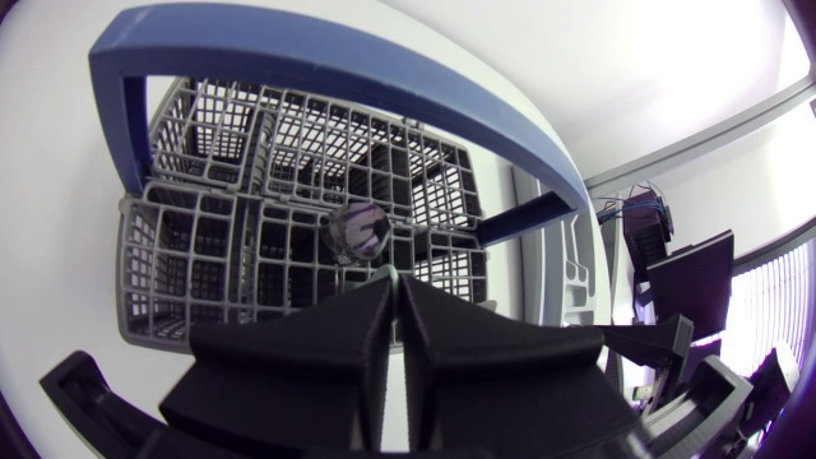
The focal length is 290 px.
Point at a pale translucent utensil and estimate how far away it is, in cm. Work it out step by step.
Position in the image: (360, 235)
Opposite edges: (330, 249), (387, 215)
Size in pixels = √((387 − 330)² + (249 − 215)²) = 66 px
Actual size ≈ 3.0 cm
Depth = focal length × actual size / size in pixels = 290 × 3.0 / 66 = 13.2 cm
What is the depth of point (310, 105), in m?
0.165
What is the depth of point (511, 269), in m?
0.414
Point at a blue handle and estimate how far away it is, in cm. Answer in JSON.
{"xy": [381, 77], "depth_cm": 5.4}
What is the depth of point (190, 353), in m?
0.087
